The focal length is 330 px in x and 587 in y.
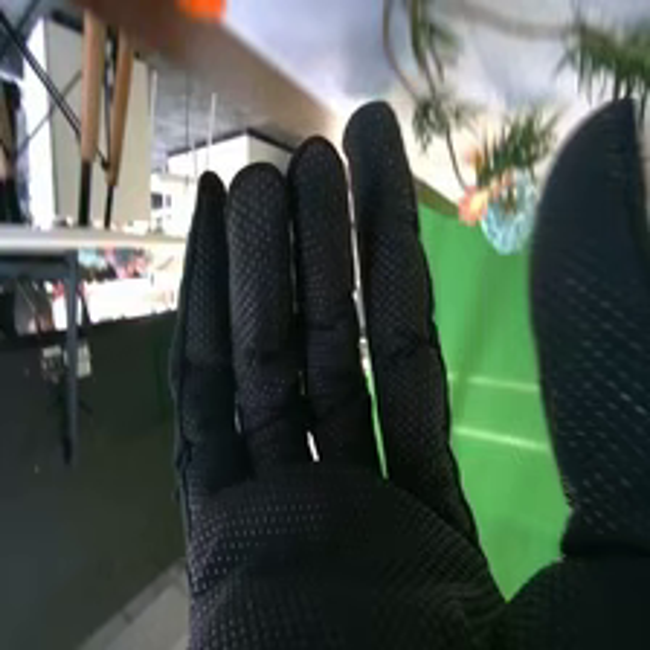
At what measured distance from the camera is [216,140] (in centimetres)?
313.0

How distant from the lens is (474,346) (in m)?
1.344

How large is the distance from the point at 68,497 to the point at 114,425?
0.334 feet

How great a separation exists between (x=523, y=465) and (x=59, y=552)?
4.772ft

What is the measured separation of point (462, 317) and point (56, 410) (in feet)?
4.284

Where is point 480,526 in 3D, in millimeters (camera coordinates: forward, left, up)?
(1379, -643, -485)

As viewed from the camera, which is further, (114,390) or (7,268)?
(114,390)

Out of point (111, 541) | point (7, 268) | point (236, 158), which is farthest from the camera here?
point (236, 158)

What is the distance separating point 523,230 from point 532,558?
1354mm

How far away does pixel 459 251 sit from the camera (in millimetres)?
1355

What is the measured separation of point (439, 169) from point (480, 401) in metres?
1.266

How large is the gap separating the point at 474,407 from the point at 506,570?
40.1 cm

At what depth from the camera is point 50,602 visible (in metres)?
0.580

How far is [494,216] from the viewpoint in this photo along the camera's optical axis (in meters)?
0.274

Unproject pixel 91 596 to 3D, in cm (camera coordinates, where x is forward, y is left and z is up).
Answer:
(63.1, 46.0, -29.9)

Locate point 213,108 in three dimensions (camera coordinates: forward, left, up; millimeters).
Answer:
(2694, 948, 994)

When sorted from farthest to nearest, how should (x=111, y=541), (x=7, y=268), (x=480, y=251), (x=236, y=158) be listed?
(x=236, y=158)
(x=480, y=251)
(x=111, y=541)
(x=7, y=268)

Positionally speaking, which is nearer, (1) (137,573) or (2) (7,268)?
(2) (7,268)

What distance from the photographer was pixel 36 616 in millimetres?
563

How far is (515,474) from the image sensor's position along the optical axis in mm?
1312

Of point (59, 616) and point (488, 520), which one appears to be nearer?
point (59, 616)

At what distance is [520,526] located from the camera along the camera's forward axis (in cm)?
131.4

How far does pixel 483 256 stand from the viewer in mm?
1318
